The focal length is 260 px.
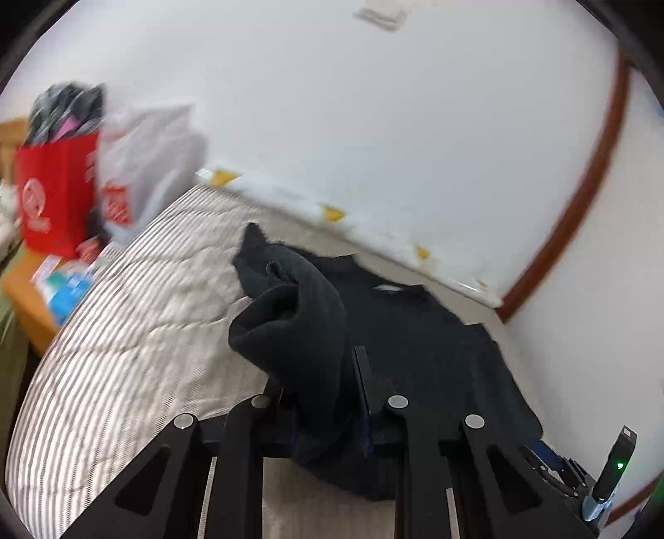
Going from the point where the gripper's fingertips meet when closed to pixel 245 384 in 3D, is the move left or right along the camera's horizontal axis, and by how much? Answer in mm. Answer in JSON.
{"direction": "left", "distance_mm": 82}

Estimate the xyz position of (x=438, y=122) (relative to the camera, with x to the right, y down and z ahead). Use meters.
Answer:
(0.248, -0.368, 0.449)

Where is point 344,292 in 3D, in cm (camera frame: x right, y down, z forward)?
(2.3, 1.1, 38.0)

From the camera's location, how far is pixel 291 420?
7.4 centimetres

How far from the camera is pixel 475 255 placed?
65.6 centimetres

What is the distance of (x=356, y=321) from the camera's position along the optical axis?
0.343 meters

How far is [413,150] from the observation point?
19.33 inches

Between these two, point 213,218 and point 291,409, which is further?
point 213,218

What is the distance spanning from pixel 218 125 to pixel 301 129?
18.7 centimetres

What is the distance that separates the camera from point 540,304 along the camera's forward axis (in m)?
0.643

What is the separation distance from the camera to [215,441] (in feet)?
0.201

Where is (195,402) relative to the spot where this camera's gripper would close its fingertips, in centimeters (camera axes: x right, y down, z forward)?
(-11.9, 7.0, 5.7)

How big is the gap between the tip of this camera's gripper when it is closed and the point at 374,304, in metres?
0.269

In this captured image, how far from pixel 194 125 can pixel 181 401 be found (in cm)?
54.8

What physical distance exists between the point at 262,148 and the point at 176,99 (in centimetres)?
25.8

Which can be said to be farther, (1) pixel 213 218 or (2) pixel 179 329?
(1) pixel 213 218

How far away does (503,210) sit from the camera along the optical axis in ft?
1.881

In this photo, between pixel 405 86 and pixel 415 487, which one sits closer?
pixel 415 487

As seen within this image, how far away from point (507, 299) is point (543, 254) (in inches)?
8.45

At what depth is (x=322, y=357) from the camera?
0.284 feet

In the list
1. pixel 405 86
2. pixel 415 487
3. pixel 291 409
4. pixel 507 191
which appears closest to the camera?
pixel 415 487

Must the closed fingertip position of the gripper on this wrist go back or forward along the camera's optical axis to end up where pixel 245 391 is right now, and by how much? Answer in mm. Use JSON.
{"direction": "forward", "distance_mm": 91}

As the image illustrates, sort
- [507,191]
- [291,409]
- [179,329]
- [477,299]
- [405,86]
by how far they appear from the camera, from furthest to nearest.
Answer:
1. [477,299]
2. [507,191]
3. [405,86]
4. [179,329]
5. [291,409]

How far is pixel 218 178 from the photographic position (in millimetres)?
457

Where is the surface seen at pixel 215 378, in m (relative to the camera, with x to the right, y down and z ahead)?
(-0.110, 0.090, 0.216)

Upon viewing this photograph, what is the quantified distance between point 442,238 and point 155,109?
73.1 centimetres

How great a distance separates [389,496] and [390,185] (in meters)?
0.571
